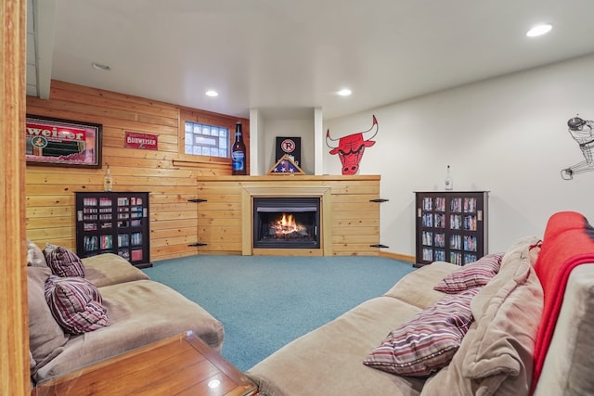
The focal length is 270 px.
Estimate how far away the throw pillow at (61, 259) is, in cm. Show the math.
Edge pixels: (45, 246), (85, 277)
Actual size ≈ 35.5 cm
Apparent size = √((85 − 45)² + (277 − 246)²) = 51 px
Distance from the camera = focal length × actual size ÷ apparent size = 270 × 35.5 ÷ 51 = 187.9 cm
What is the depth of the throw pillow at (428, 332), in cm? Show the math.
Edge pixels: (364, 364), (479, 288)
Actual size ≈ 46.5 cm
Apparent size = √((479 − 364)² + (364 − 288)²) = 138 px
Distance from the camera = focal length × actual size ÷ apparent size = 270 × 46.5 ÷ 138 = 91.0 cm
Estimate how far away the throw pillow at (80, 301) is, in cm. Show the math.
Edge pixels: (49, 307), (106, 307)
Actual size ≈ 25.7 cm
Apparent size = 106 − 49 = 57 px
Distance from the camera = focal length × actual size ÷ apparent size = 270 × 25.7 ÷ 57 = 121.7 cm
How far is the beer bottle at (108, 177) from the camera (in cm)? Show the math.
Edge pixels: (108, 164), (107, 191)
Actual size ≈ 37.1 cm
Apparent size = √((108 − 107)² + (191 − 164)²) = 27 px
Distance from the camera = focal length × actual size ÷ apparent size = 270 × 37.1 ÷ 27 = 371.0 cm
